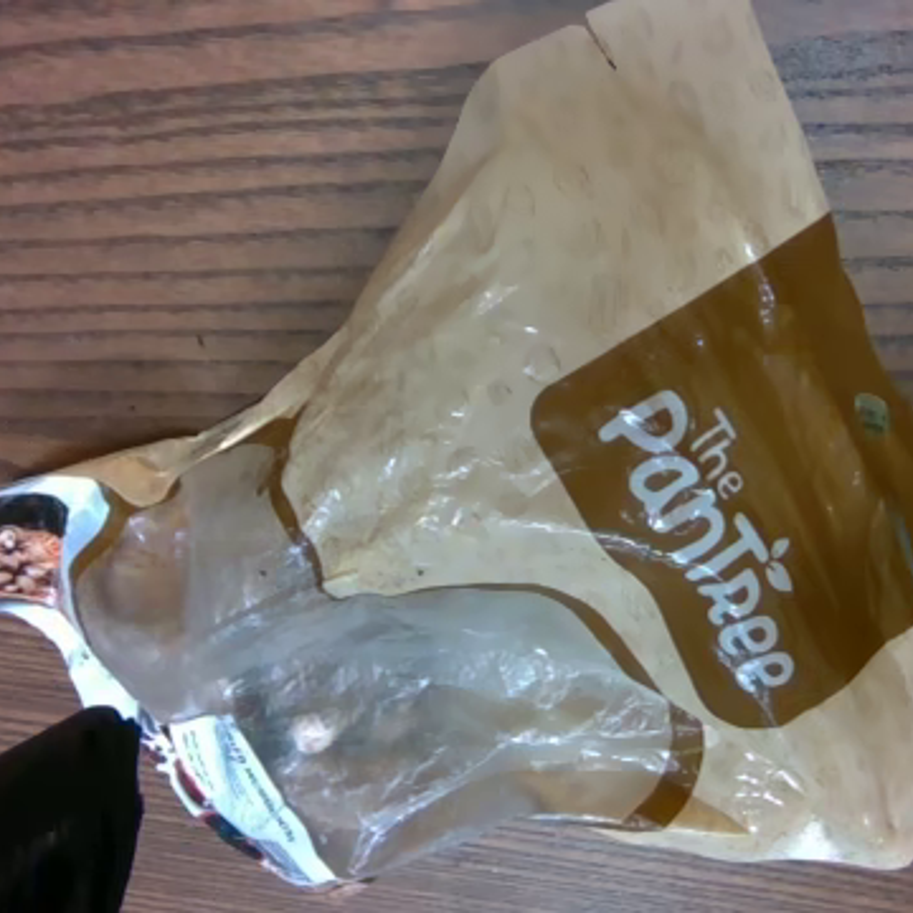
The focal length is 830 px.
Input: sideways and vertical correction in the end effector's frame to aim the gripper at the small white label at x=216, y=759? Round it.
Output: left 8 cm, then down 7 cm
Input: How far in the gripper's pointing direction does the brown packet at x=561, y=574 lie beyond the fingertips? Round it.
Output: 4 cm
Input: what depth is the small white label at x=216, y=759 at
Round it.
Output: 18 cm
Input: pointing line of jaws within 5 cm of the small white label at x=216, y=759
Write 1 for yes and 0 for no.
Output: 0
